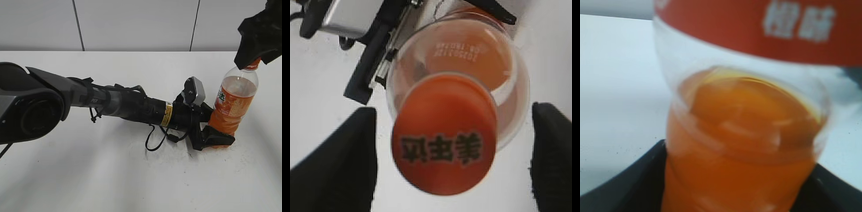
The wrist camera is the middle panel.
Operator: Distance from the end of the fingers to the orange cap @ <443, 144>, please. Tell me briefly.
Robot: From the end effector fingertips to the orange cap @ <443, 144> it is 2.0 cm.
